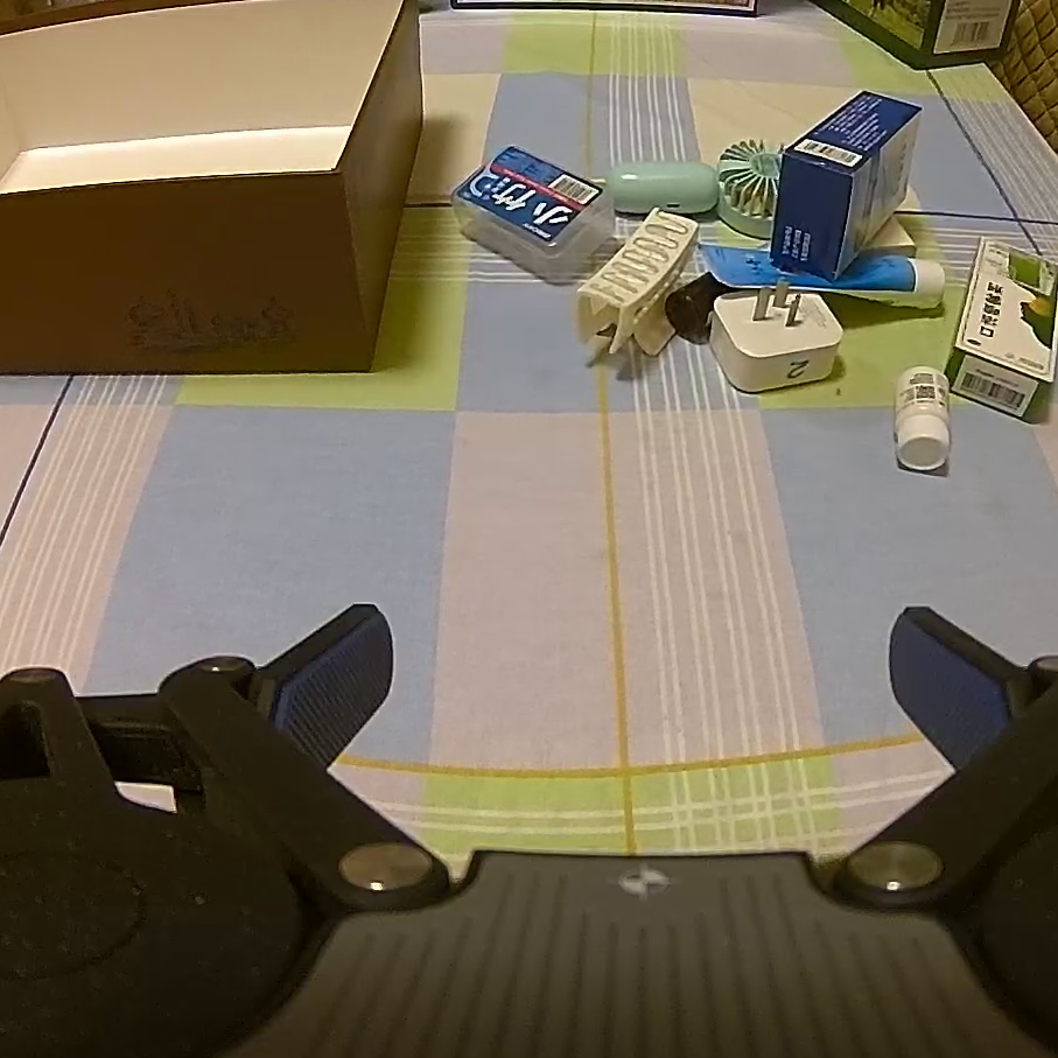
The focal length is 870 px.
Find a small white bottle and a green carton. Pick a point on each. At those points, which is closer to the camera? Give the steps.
Small white bottle: at (924, 418), depth ≈ 39.7 cm
Green carton: at (1006, 330), depth ≈ 43.8 cm
Comparison: 39.7 < 43.8
Closer: small white bottle
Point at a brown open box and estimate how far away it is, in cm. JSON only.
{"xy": [105, 272], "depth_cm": 35.6}
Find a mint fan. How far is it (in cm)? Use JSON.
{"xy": [752, 179], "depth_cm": 51.1}
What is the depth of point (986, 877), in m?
0.061
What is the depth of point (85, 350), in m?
0.391
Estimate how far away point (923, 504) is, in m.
0.395
